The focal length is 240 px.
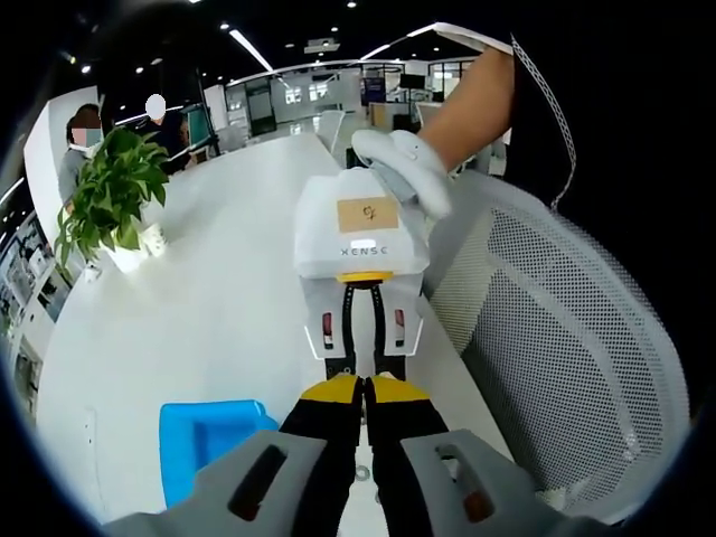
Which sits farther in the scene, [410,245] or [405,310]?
[405,310]

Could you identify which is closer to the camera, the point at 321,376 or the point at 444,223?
the point at 321,376

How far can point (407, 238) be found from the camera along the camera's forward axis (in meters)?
0.10

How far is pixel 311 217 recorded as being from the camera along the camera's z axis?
0.10 metres

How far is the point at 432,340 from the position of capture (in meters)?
0.25

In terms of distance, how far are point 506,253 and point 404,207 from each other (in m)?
0.18

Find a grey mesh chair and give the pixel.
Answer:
(559, 369)

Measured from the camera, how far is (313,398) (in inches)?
3.17

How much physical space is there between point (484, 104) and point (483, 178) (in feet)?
0.28

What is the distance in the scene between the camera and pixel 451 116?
0.19m

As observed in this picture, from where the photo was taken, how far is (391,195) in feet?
0.33

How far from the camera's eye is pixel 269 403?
202 mm

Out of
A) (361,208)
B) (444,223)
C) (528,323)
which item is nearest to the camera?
(361,208)

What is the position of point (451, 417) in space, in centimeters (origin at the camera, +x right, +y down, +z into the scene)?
(8.4, 14.0, 18.2)

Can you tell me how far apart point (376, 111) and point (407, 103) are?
0.65 meters

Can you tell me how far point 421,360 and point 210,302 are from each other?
305 mm

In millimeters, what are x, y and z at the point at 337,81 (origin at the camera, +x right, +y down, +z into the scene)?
(-576, -4335, 4105)

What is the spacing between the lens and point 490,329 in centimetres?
23.7
